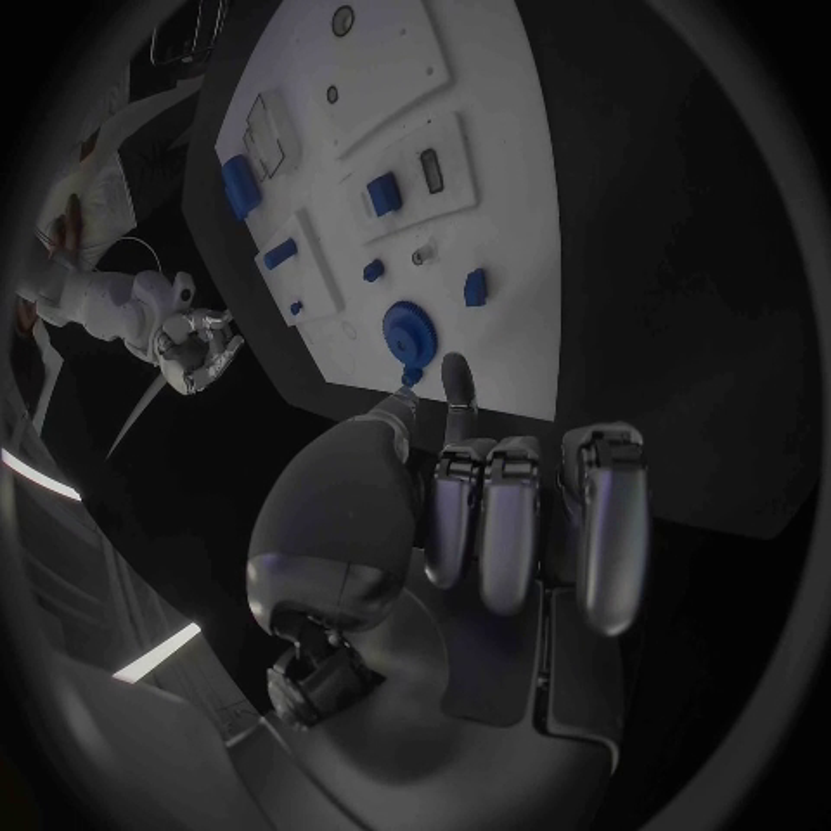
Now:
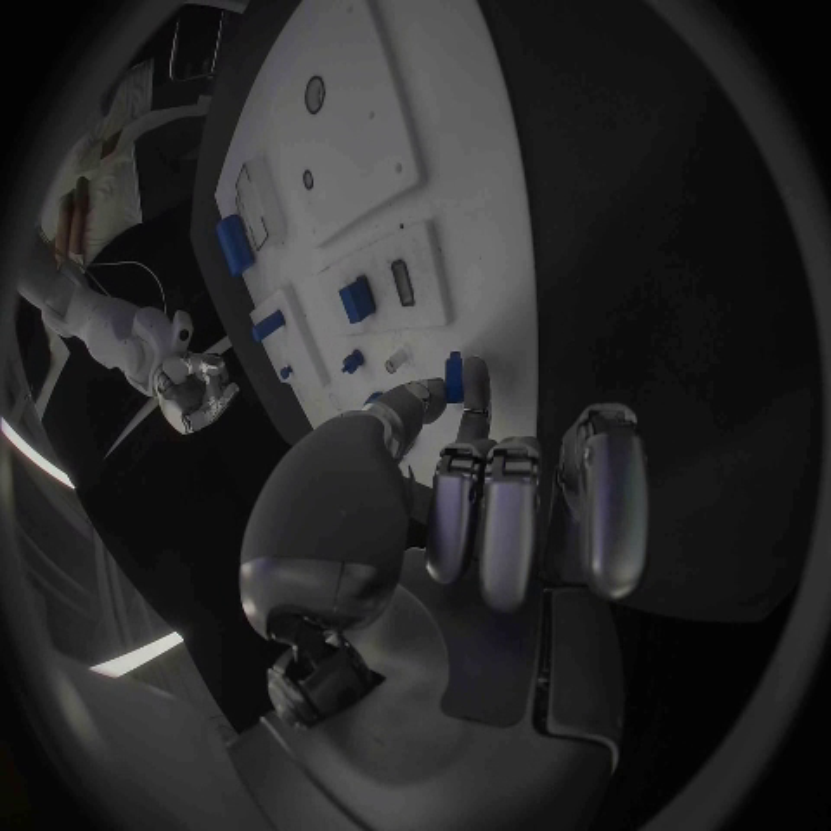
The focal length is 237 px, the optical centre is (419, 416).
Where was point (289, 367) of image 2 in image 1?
[300, 303]
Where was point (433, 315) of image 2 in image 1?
[462, 198]
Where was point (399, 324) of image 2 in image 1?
[425, 214]
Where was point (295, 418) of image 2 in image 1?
[303, 369]
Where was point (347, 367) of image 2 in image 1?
[367, 276]
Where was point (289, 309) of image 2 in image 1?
[302, 232]
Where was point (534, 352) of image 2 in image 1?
[557, 223]
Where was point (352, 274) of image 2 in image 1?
[377, 173]
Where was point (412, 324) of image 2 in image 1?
[440, 211]
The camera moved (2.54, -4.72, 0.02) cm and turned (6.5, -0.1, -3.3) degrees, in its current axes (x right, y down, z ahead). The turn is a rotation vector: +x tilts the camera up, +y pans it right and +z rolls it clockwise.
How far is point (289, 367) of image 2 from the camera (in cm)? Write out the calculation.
Match in image 1: (300, 303)
Lens distortion: too large to triangulate
Estimated depth ~ 30.4 cm
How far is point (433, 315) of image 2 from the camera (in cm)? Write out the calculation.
Match in image 1: (462, 198)
Lens distortion: too large to triangulate
Estimated depth ~ 13.7 cm
